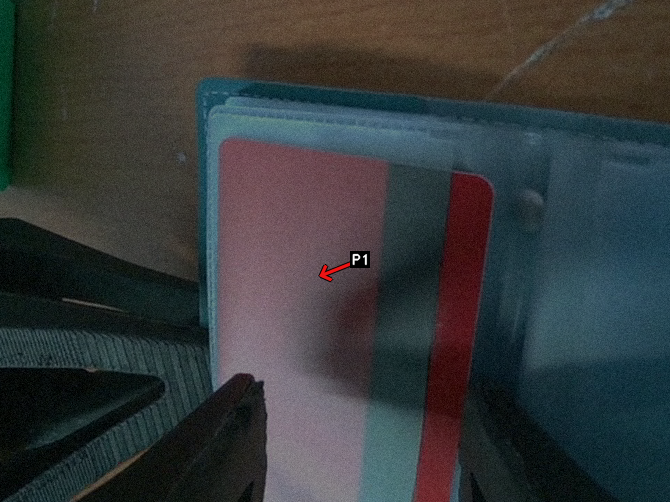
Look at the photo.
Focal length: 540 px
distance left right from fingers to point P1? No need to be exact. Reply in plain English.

The off-center distance of point P1 from the gripper centerline is 9mm left.

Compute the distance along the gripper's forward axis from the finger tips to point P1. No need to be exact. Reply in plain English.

Ignoring sideways offset, point P1 is ahead of the fingertips along the tool axis by 13mm.

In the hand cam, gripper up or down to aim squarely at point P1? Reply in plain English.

To aim directly at point P1, the end effector must shift, in its own camera frame, up.

